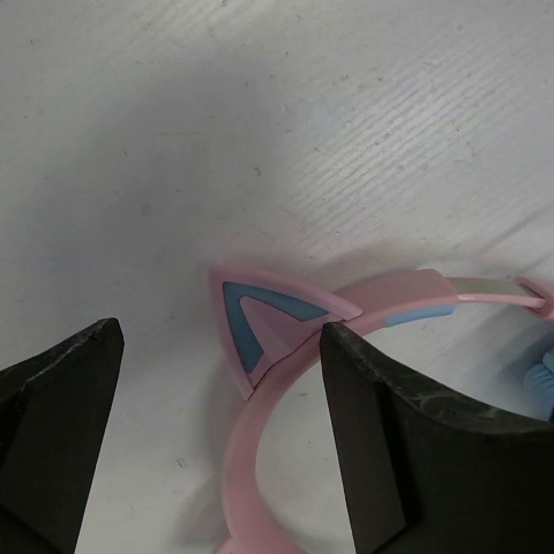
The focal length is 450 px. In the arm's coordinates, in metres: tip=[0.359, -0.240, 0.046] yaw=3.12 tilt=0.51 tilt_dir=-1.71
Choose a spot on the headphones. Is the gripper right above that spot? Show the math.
Headphones: pixel (267, 317)
Spot straight below the gripper: (217, 299)
Error right in the picture: about 0.018 m
Error up in the picture: about -0.004 m
Picture right, in the arm's axes = (cos(yaw), sin(yaw)) = (cos(3.12), sin(3.12)) = (-1.000, 0.022)
Picture up, in the arm's axes = (-sin(yaw), cos(yaw)) = (-0.022, -1.000)
Move = error right * picture right + error up * picture up = 0.018 * (-1.000, 0.022) + (-0.004) * (-0.022, -1.000) = (-0.018, 0.004) m
New position = tip + move = (0.359, -0.240) + (-0.018, 0.004) = (0.341, -0.236) m
Length of the move = sqrt((-0.018)^2 + 0.004^2) = 0.018 m
Lined up (within 0.02 m)? 0.018 < 0.02, so yes
